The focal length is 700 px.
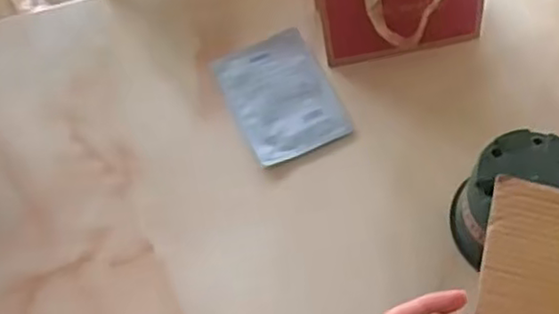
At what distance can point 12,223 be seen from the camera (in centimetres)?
82.0

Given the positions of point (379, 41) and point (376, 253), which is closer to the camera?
point (376, 253)

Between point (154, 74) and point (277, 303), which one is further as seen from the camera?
point (154, 74)

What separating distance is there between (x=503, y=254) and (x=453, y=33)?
15.69 inches

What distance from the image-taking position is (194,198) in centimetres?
79.9

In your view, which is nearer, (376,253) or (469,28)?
(376,253)

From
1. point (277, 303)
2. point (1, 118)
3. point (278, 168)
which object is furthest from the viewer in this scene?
point (1, 118)

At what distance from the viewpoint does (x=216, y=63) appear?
0.894 m

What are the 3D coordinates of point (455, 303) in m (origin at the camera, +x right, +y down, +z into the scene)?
(0.103, 0.086, 0.396)

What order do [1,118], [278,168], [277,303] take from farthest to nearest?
[1,118], [278,168], [277,303]

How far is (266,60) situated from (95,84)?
0.212 meters

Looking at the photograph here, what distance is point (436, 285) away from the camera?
2.293 feet

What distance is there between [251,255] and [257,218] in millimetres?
44

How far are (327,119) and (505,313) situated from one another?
14.51 inches

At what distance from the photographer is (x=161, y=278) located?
0.759 metres

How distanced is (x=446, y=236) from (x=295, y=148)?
7.73 inches

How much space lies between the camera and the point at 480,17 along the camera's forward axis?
32.65 inches

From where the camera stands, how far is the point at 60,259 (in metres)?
0.793

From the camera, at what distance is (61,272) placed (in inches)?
30.91

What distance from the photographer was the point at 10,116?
0.892m

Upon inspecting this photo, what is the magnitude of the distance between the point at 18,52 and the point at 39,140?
0.496 feet

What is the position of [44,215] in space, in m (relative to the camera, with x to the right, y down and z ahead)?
(-0.255, 0.066, 0.820)

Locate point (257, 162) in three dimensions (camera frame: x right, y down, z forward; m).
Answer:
(-0.022, 0.006, 0.799)
